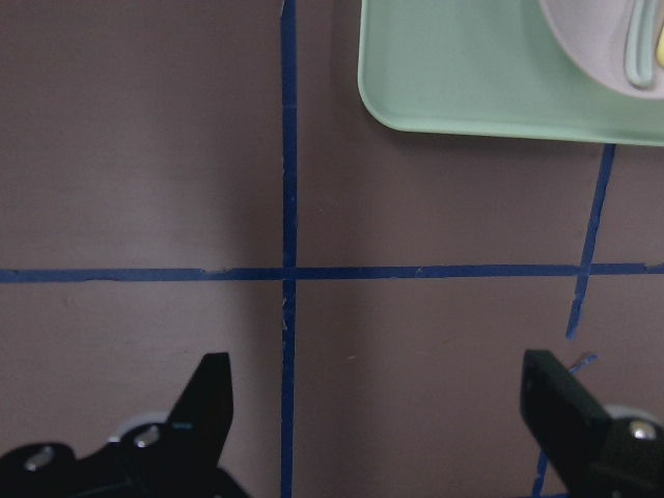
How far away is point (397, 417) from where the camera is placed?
41.2 centimetres

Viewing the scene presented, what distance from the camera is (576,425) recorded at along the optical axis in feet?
0.362

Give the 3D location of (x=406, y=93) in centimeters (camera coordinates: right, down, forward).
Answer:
(4.5, -10.5, 33.2)

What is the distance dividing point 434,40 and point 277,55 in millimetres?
104

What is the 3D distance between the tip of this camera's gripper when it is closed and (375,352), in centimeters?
23.6

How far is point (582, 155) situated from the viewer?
36.4cm

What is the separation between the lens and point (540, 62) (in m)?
0.337

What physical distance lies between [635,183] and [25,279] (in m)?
0.455

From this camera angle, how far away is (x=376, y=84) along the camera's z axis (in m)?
0.327

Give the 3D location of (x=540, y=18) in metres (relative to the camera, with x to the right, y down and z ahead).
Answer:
(0.135, -0.155, 0.327)

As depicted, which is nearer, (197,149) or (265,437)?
(197,149)

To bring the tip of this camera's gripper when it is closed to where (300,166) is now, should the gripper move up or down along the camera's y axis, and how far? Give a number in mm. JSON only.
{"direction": "up", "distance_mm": 95}

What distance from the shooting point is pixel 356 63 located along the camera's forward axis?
32.1cm

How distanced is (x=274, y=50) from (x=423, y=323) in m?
0.230

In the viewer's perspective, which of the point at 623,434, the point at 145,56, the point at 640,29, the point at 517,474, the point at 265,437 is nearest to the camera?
the point at 623,434

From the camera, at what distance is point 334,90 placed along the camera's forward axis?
1.065 feet

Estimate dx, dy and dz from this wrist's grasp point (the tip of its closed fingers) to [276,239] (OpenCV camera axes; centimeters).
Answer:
(-5.8, -4.4, 19.1)

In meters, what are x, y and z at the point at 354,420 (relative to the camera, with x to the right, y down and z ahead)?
(0.011, 0.146, 0.407)

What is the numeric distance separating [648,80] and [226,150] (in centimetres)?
30.5

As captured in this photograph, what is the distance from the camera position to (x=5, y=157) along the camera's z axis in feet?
1.015

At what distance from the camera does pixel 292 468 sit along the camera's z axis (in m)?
0.413

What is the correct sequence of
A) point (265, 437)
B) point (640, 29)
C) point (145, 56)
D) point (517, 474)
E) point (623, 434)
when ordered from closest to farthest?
point (623, 434) < point (145, 56) < point (640, 29) < point (265, 437) < point (517, 474)

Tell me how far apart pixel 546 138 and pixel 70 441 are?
42.5 cm

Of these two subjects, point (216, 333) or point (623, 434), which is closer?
point (623, 434)

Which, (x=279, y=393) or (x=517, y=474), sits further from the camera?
(x=517, y=474)

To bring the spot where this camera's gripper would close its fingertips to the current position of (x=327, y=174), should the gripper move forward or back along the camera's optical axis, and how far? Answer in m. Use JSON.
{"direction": "forward", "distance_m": 0.182}

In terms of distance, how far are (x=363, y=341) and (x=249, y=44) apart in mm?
231
